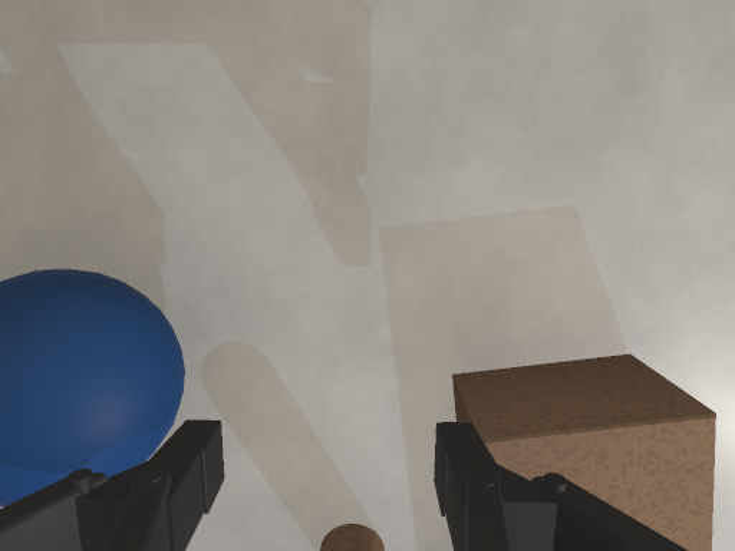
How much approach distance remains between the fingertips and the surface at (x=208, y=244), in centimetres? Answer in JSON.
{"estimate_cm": 4.5}
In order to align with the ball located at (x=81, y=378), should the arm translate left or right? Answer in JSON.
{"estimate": "left"}
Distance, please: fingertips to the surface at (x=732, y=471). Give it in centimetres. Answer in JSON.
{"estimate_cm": 16.2}
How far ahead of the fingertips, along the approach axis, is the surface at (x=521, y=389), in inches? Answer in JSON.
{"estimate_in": 1.0}
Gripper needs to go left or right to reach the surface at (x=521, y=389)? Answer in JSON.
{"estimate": "right"}
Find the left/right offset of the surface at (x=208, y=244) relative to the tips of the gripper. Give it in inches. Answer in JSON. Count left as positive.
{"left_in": 1.7}
